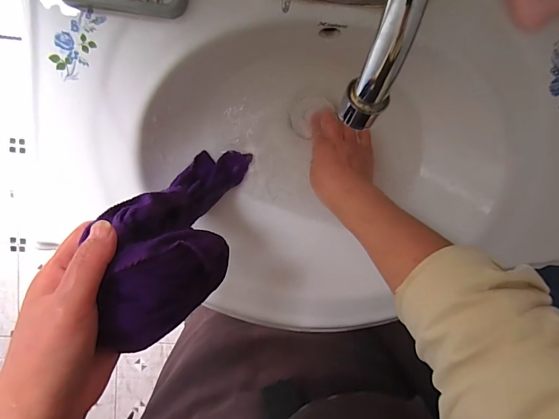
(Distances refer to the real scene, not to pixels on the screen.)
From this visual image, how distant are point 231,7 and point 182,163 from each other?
17.6 cm

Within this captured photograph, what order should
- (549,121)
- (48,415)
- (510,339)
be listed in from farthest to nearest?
(549,121) > (510,339) > (48,415)

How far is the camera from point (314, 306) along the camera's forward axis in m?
0.423

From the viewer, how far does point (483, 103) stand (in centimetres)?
38.9

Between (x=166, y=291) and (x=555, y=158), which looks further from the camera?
(x=555, y=158)

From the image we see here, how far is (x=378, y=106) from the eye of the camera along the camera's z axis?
185mm

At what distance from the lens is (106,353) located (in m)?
0.238

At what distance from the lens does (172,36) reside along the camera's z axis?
354mm

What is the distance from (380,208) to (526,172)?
181 millimetres

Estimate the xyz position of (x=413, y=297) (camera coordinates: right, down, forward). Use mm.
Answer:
(103, 66, 288)

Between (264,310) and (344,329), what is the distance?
8.8cm

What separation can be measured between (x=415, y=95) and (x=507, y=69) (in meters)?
0.099

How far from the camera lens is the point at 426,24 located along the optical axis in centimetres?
39.3

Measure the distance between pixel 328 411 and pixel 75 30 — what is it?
0.385 meters

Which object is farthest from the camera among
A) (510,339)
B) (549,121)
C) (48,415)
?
(549,121)

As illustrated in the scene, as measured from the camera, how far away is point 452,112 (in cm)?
41.5

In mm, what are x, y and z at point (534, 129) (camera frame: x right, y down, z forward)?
(273, -86, 382)

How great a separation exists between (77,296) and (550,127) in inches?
17.94

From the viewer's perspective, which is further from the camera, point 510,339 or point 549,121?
point 549,121

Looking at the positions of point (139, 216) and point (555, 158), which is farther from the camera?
point (555, 158)

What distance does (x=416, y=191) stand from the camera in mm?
461

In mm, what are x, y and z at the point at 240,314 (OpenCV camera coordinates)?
(-41, 110, 411)

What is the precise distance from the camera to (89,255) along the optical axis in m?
0.213
